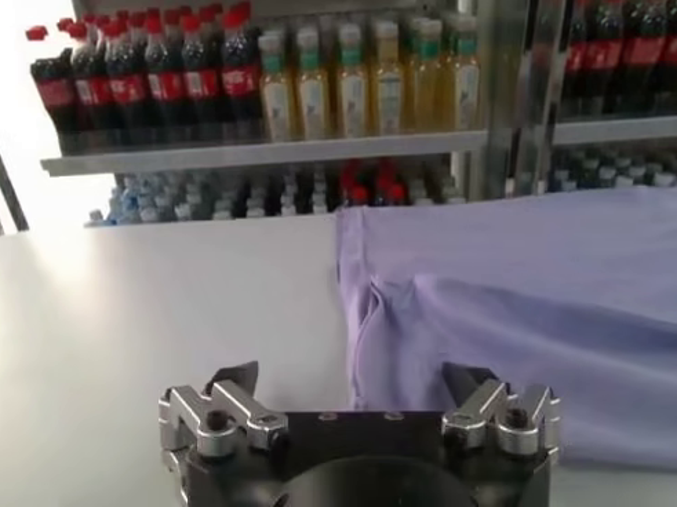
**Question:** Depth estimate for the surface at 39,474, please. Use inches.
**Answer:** ~7.5 in

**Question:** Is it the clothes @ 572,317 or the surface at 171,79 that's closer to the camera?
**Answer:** The clothes @ 572,317

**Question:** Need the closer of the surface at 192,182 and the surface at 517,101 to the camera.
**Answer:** The surface at 517,101

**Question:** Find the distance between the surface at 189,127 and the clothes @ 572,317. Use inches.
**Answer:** ~32.3 in

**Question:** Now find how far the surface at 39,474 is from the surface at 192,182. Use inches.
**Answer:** ~38.5 in

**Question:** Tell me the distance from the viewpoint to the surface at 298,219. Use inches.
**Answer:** ~15.9 in

